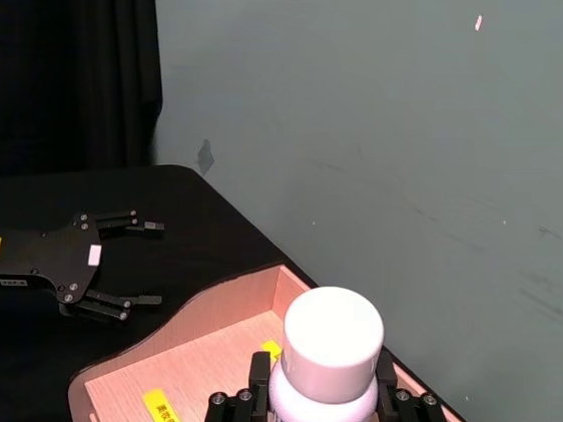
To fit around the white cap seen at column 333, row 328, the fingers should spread 3.2 centimeters.
